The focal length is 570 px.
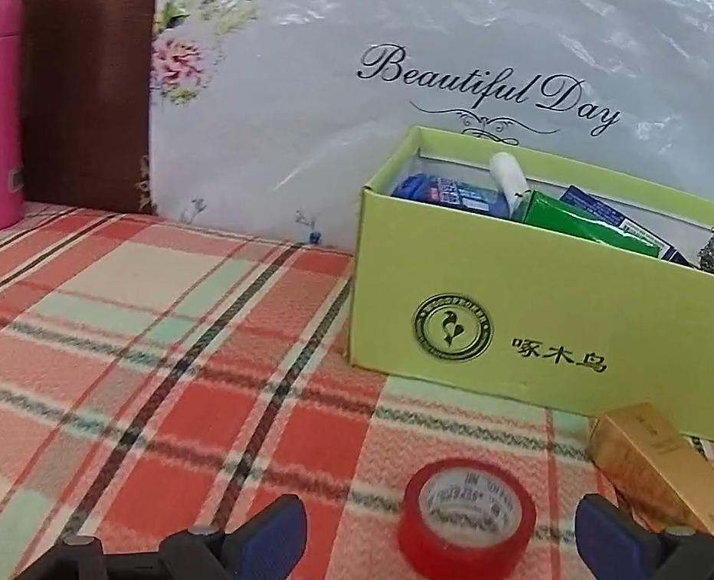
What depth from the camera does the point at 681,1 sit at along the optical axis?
0.30 meters

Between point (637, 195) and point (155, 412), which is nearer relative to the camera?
point (155, 412)

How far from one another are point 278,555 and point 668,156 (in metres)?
0.36

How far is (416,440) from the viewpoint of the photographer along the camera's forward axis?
232 mm

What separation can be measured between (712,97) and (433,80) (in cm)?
19.1

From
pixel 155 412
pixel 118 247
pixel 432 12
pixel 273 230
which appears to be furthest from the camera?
pixel 273 230

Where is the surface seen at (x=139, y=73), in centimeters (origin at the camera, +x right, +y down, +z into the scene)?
(-17.0, -16.9, 39.6)

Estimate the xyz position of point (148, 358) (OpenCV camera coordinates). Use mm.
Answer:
(-102, 30, 263)

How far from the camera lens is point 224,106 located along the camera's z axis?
1.285 feet

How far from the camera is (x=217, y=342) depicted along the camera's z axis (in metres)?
0.28

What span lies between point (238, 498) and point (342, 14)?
30.3 centimetres

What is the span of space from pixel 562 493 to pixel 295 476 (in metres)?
0.11

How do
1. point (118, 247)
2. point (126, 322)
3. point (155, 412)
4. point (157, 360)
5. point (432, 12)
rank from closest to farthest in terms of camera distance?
point (155, 412)
point (157, 360)
point (126, 322)
point (432, 12)
point (118, 247)

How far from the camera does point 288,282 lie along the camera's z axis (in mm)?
344

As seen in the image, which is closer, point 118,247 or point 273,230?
point 118,247

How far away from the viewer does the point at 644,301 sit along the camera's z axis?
8.81 inches

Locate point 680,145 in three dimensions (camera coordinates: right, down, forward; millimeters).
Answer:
(216, -106, 336)

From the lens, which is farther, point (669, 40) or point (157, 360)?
point (669, 40)

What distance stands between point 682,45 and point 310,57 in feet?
0.81

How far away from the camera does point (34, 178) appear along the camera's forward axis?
454mm

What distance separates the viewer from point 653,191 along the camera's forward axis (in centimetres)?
34.7

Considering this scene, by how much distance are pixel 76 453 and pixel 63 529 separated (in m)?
0.04

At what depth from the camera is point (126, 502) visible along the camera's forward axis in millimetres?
187
